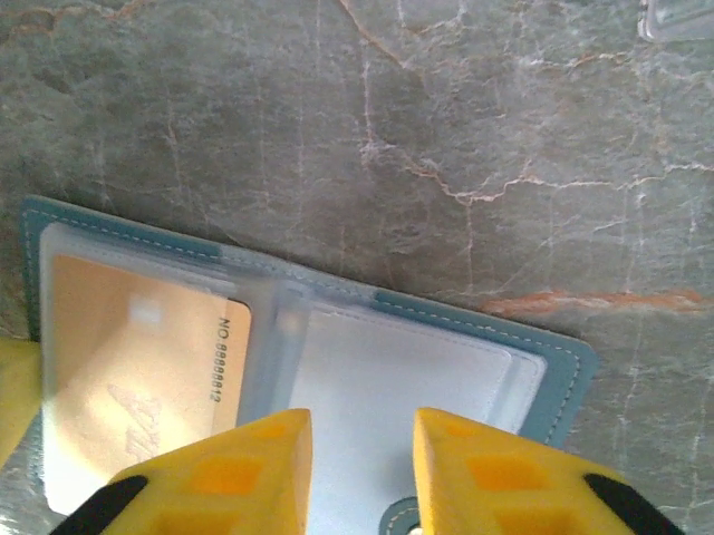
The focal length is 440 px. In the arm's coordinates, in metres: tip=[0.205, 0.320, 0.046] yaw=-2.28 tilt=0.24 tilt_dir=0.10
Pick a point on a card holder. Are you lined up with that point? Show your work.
Card holder: pixel (358, 353)
Spot straight below the gripper: (380, 363)
Error right in the image: about -0.006 m
Error up in the image: about 0.003 m
Image right, in the arm's axes = (cos(yaw), sin(yaw)) = (cos(-2.28), sin(-2.28)) = (-0.651, -0.759)
Image up, in the arm's axes = (-sin(yaw), cos(yaw)) = (0.759, -0.651)
Move = error right * image right + error up * image up = -0.006 * (-0.651, -0.759) + 0.003 * (0.759, -0.651) = (0.006, 0.003) m
Target = tip + move = (0.205, 0.320) + (0.006, 0.003) = (0.211, 0.323) m
Distance to move = sqrt(0.006^2 + 0.003^2) = 0.007 m
Lined up (within 0.02 m)? 0.007 < 0.02, so yes
